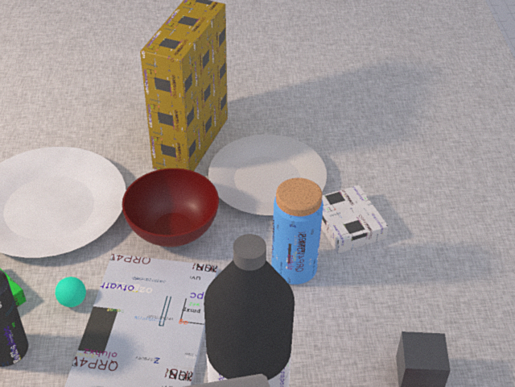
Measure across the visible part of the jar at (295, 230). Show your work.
Real size ≈ 6.1 cm
Edge pixels: (273, 229), (320, 232)
Size in pixels = √((320 − 273)² + (232 − 229)²) = 47 px
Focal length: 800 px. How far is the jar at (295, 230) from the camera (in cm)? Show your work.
Depth = focal length × real size ÷ size in pixels = 800 × 6.1 ÷ 47 = 103.8 cm
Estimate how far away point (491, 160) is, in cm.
126.5
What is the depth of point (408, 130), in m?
1.316
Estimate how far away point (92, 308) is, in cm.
104.7
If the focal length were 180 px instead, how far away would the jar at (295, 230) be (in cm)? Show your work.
Depth = focal length × real size ÷ size in pixels = 180 × 6.1 ÷ 47 = 23.4 cm
